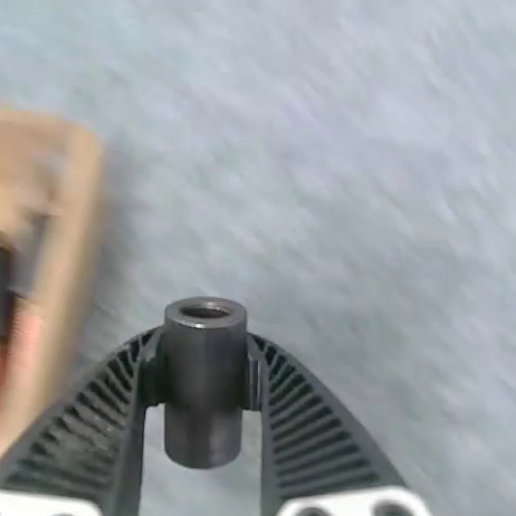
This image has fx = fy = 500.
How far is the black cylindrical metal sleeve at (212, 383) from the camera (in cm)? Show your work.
Actual span ≈ 1.8 cm
Edge pixels: (165, 383), (244, 383)
Apparent span = 244 − 165 = 79 px
Depth = focal length × actual span / apparent span = 500 × 1.8 / 79 = 11.4 cm
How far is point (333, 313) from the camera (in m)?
0.23
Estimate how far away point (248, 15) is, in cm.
31.0
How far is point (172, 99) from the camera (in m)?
0.27
